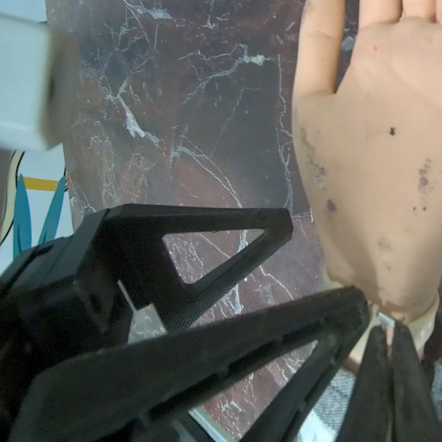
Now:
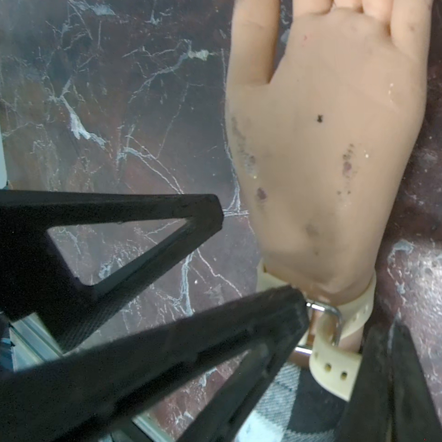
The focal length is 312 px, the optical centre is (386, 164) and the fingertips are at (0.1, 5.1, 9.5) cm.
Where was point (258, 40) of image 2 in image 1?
[325, 50]
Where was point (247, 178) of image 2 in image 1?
[315, 188]
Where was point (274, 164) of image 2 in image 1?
[344, 176]
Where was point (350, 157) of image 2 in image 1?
[426, 172]
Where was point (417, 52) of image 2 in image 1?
out of view
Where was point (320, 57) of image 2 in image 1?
[392, 68]
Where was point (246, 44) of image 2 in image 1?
[314, 54]
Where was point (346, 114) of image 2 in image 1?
[422, 128]
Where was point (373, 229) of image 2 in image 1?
out of view
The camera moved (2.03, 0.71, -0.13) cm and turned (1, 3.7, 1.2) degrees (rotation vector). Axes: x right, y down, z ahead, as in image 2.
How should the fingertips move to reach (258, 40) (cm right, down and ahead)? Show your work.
Match in image 1: (325, 50)
Lens distortion: small
With the camera's turn undone = (325, 50) rotated by (-1, -3.7, -1.2) degrees = (302, 56)
Disparity in x = 302 - 258 = 44 px
Pixels from centre = 302 - 386 = -84 px
Depth = (focal length * move right - pixels from centre * move ahead) / disparity = (312 * 2.03 - (-84) * (-0.13)) / 44 = (633.36 - 10.92) / 44 = 622.44 / 44 = 14.1 cm
Right of the camera ≈ -5.8 cm
Down from the camera ≈ -5.2 cm
Offset = (right, down, depth) - fingertips = (-5.8, -5.2, 14.1) - (0.1, 5.1, 9.5) = (-5.9, -10.3, 4.6) cm
Between the fingers? no
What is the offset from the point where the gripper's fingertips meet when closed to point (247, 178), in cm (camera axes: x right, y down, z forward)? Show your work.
Match in image 1: (315, 188)
Lens distortion: small
With the camera's turn undone = (315, 188) rotated by (-1, -3.7, -1.2) degrees = (294, 196)
Disparity in x = 294 - 247 = 47 px
Pixels from centre = 294 - 386 = -92 px
Depth = (focal length * move right - pixels from centre * move ahead) / disparity = (312 * 2.03 - (-92) * (-0.13)) / 47 = (633.36 - 11.96) / 47 = 621.4 / 47 = 13.2 cm
Right of the camera = (x - centre x) * depth / focal length = (247 - 386) * 13.2 / 312 = -5.9 cm
Down from the camera = (y - centre y) * depth / focal length = (178 - 164) * 13.2 / 312 = 0.6 cm
Offset = (right, down, depth) - fingertips = (-5.9, 0.6, 13.2) - (0.1, 5.1, 9.5) = (-6.0, -4.5, 3.7) cm
Between the fingers? no
